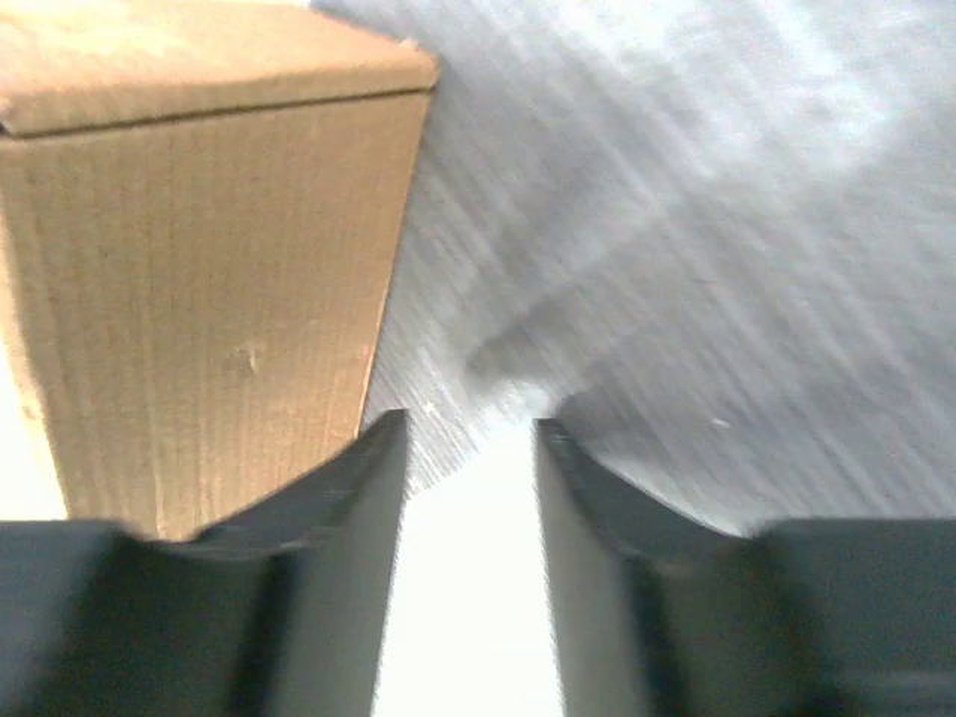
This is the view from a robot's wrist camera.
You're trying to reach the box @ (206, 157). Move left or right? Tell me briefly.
Left!
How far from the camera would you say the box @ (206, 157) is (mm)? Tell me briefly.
About 89 mm.
